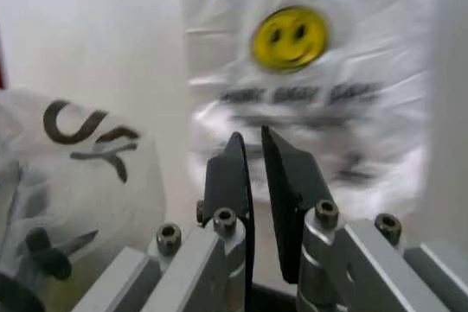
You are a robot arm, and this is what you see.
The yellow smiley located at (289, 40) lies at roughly 377 millimetres from the camera.
